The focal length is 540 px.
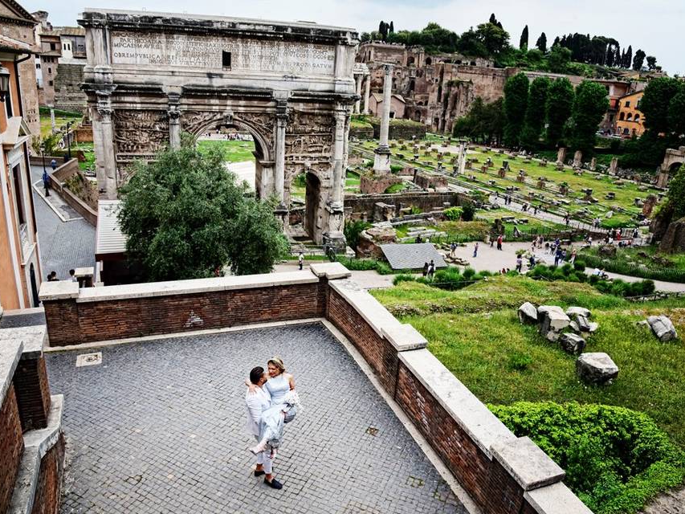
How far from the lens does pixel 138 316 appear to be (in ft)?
29.3

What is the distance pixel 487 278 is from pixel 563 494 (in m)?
19.4

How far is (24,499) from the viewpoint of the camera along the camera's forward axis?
438 centimetres

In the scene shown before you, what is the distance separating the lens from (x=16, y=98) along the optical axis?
51.2ft

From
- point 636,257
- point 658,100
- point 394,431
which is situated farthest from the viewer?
point 658,100

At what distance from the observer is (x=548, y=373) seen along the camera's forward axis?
11.8 metres

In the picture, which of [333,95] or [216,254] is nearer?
[216,254]

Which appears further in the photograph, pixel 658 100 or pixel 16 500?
pixel 658 100

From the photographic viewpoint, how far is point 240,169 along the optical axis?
171ft

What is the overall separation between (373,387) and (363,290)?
2.04 meters

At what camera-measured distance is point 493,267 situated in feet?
98.8

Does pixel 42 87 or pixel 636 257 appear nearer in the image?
pixel 636 257

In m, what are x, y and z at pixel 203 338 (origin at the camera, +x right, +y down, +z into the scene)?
(-2.37, 1.39, 9.19)

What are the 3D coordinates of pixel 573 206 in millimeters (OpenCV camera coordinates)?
(19835, -4304, 45839)

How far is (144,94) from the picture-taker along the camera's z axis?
22.9 m

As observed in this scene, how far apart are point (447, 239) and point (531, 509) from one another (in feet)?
97.4

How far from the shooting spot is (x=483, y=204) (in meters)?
43.9

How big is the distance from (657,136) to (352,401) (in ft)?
230

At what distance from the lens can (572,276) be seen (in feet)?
80.2

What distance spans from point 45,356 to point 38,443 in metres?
3.69

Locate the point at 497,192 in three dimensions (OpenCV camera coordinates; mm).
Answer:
(14187, -5916, 48988)

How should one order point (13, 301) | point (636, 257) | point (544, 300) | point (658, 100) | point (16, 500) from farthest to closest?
point (658, 100), point (636, 257), point (544, 300), point (13, 301), point (16, 500)

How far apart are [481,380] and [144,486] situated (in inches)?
287
